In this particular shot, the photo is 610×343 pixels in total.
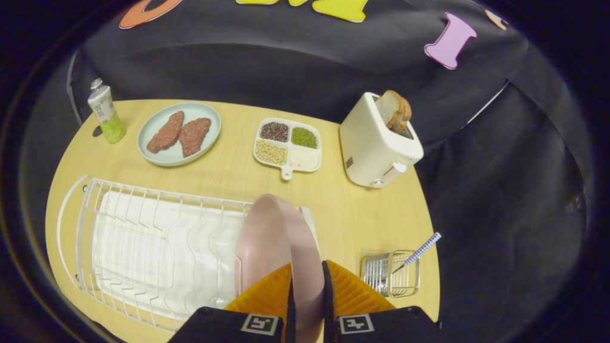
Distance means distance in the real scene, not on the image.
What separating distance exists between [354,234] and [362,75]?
547mm

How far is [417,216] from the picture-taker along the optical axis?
501 millimetres

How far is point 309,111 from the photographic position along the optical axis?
671mm

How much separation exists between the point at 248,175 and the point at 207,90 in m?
0.405

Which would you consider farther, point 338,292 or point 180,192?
point 180,192

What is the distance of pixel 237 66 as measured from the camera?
0.476 m

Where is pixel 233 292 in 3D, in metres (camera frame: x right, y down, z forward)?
(-0.124, 0.229, 0.247)

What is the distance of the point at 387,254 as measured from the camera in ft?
1.023

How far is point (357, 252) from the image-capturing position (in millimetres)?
380

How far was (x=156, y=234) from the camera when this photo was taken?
257 mm

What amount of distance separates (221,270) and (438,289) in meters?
0.607

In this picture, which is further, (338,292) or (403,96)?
(403,96)

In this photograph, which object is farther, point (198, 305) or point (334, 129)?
point (334, 129)

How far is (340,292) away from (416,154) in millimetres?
382

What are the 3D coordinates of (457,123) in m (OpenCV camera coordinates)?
(0.713, -0.289, 0.674)

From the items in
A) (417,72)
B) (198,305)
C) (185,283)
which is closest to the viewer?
(198,305)

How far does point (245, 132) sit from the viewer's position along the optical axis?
1.570 ft

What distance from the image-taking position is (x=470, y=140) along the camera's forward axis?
64.0cm

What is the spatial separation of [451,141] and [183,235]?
111.2 centimetres

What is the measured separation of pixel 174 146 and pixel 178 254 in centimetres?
28.1

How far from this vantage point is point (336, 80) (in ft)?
1.830

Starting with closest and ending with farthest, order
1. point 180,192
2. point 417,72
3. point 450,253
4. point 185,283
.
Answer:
point 185,283 < point 180,192 < point 417,72 < point 450,253

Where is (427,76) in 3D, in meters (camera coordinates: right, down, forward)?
(0.435, -0.414, 0.508)
